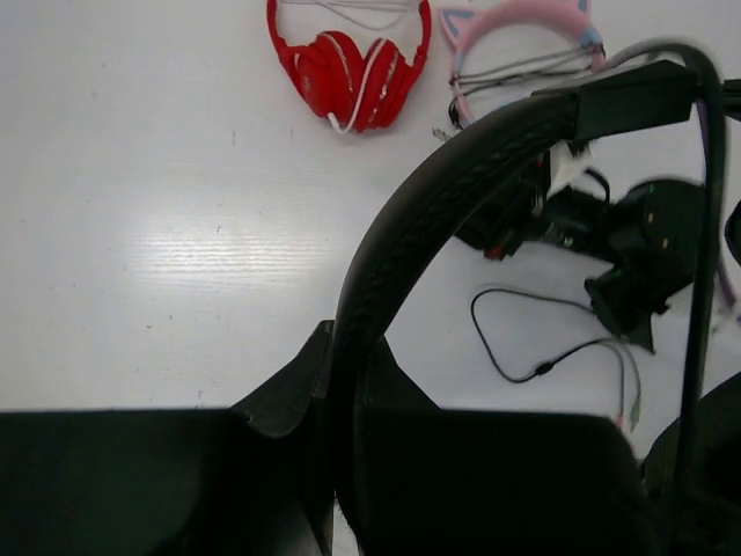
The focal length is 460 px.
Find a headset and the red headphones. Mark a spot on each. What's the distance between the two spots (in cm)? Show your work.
Headset: pixel (464, 23), depth ~ 50.3 cm
Red headphones: pixel (328, 70), depth ~ 43.8 cm
Gap across the image ~ 16.8 cm
Depth gap = 50.3 - 43.8 = 6.5 cm
Straight-line distance = sqrt(gap across the image**2 + depth gap**2) = sqrt(16.8**2 + 6.5**2) = 18.0 cm
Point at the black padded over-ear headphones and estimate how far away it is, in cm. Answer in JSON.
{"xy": [652, 95], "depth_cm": 9.6}
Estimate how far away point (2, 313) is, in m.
0.482
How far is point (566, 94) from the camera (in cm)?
9.5
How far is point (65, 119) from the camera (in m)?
0.483
